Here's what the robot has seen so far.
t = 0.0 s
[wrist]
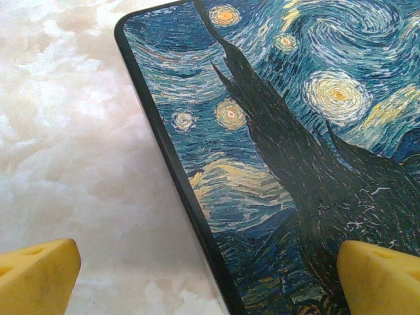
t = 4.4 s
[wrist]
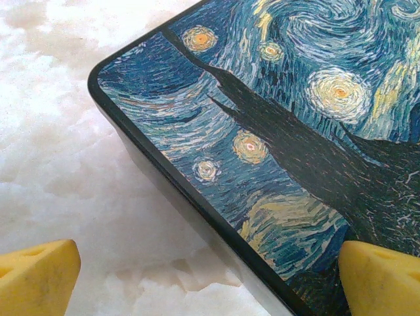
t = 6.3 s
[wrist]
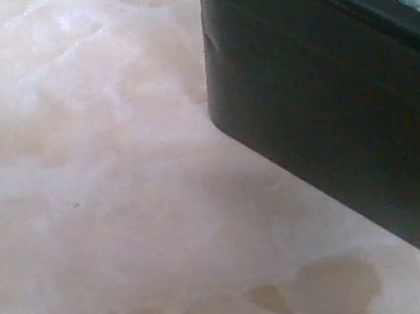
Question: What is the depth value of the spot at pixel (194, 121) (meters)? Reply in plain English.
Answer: Close to 0.171 m.

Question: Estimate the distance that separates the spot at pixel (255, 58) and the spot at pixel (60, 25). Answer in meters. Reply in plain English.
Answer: Approximately 0.096 m.

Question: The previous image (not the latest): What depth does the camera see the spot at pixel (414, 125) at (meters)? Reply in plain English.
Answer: 0.115 m.

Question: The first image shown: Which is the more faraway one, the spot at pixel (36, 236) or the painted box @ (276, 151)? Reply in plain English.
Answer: That's the spot at pixel (36, 236).

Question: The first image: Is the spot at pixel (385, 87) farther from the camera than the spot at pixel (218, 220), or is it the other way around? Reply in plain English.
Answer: The spot at pixel (385, 87) is farther.

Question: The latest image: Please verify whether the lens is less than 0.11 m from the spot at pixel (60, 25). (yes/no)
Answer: No

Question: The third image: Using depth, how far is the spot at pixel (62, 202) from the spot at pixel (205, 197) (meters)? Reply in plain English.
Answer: That's roughly 0.047 m.

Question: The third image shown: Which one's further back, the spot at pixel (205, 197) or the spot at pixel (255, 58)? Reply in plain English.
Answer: The farther one is the spot at pixel (205, 197).

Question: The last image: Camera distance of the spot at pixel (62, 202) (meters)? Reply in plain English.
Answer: I'd say 0.162 m.

